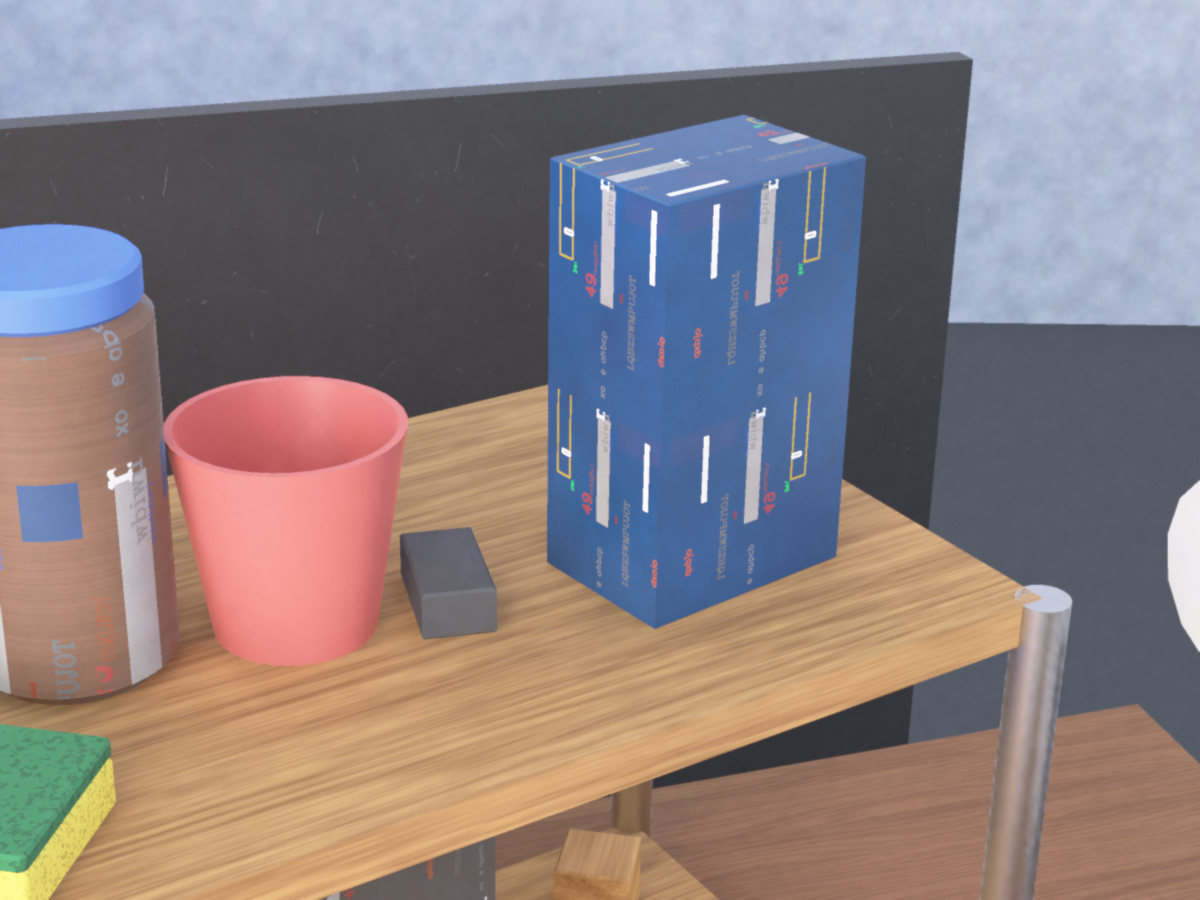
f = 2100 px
For this image, determine the depth of the box @ (699,361). I need it in centimeters. No need to be exact.
Around 72 cm.
Find the distance between the block @ (448,583) and the camera. I need it in centimeters. No need to be exact.
Roughly 74 cm from the viewpoint.
Can you tell how much farther the camera is from the spot at pixel (867,133) than from the cup @ (289,529) (centimeters)? No need to be exact.
Roughly 66 cm farther from the camera.
